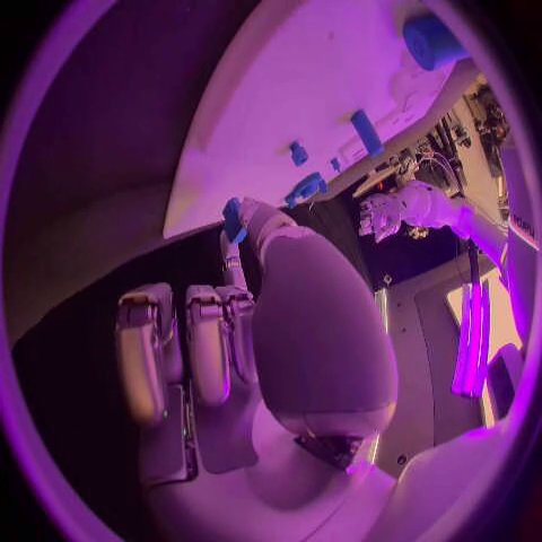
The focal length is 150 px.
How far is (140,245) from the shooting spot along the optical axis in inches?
5.45

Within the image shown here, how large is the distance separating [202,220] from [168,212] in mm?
58

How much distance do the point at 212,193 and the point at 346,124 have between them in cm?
14.9

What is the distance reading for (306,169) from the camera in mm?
218

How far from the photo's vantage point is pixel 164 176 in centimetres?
9.0

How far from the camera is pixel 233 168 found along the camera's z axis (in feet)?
0.407

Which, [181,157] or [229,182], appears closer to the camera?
[181,157]

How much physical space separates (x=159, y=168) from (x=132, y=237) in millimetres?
78

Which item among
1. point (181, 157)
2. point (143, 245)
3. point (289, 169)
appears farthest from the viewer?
point (289, 169)

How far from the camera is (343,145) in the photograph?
0.611 feet

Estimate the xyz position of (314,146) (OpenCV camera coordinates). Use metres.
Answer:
(0.051, -0.106, 0.139)

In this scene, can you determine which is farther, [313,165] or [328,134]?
[313,165]

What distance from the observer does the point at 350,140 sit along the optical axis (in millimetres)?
179

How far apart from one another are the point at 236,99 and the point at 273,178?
143 mm

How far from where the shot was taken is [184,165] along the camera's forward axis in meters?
0.088

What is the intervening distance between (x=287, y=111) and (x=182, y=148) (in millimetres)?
70

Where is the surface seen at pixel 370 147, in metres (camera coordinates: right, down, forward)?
(0.096, -0.091, 0.105)

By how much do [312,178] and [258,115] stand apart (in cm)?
20.9

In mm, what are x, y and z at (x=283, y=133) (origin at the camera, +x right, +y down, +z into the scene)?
(13, -81, 96)

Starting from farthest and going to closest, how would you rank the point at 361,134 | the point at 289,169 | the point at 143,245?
the point at 289,169 → the point at 143,245 → the point at 361,134

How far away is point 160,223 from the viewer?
0.437ft

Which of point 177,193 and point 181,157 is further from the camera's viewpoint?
point 177,193

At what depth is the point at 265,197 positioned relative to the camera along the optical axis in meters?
0.234
